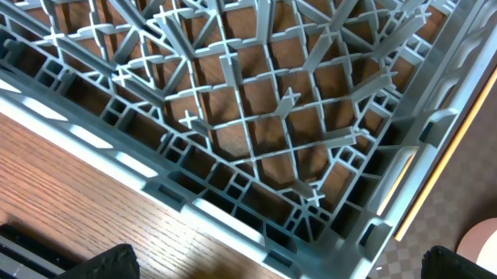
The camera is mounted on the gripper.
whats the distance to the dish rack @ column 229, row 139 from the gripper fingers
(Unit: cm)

roughly 21.2 centimetres

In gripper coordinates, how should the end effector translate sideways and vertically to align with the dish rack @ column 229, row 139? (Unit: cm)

4.7 centimetres to the left, then 4.0 centimetres down

